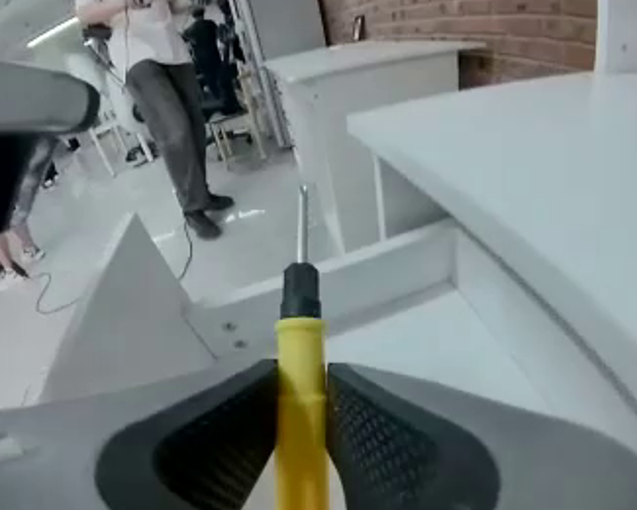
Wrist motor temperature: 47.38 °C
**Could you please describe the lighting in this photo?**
Bright indoor lighting

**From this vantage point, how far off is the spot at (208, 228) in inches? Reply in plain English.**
Roughly 63.2 in from the viewpoint.

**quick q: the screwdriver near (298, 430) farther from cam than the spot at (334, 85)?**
No.

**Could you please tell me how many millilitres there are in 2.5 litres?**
There are 2,500 millilitres in 2.5 litres.

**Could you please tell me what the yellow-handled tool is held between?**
The yellow-handled tool is held between the two black pads of the gripper.

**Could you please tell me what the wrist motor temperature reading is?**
The wrist motor temperature reads 47.38 °C.

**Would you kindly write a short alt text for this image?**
A gripper holds a yellow and black screwdriver above an open white drawer, with people standing in the background.

